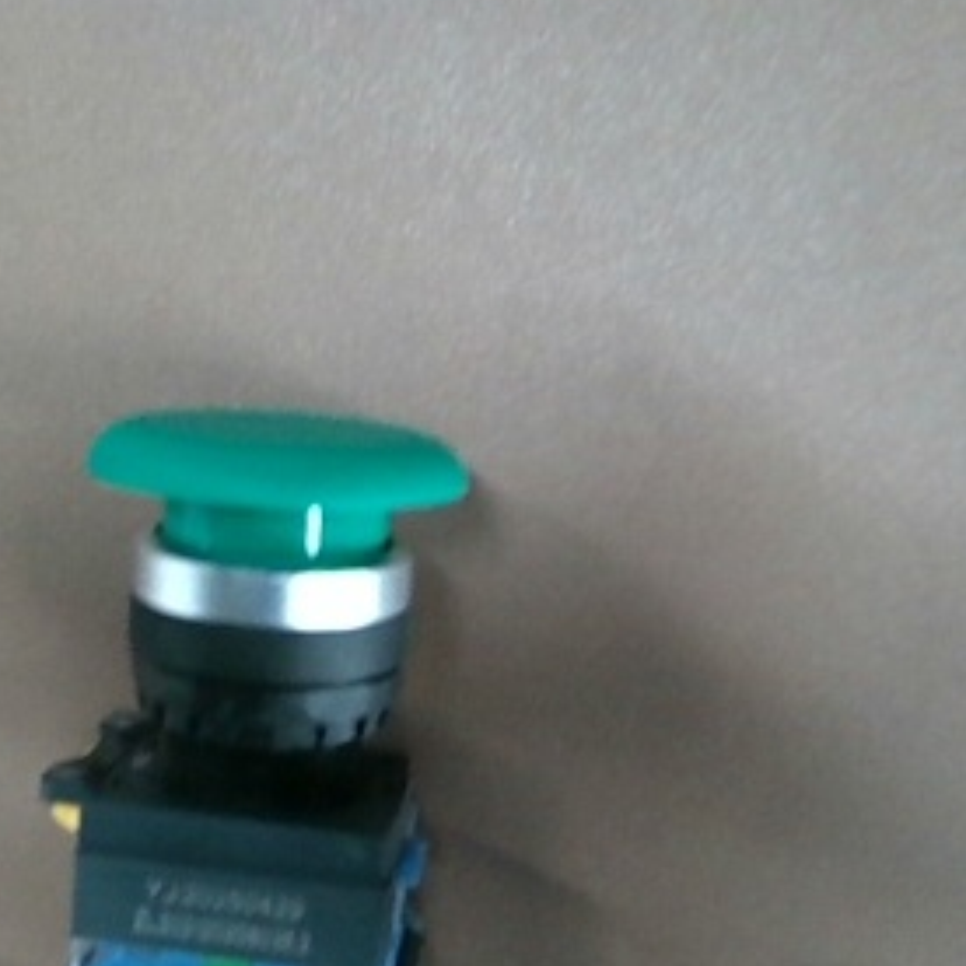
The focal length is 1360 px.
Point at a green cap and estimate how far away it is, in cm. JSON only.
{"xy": [271, 488], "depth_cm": 12.9}
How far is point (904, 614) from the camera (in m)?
0.16
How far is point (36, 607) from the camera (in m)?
0.17
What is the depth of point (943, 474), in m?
0.15
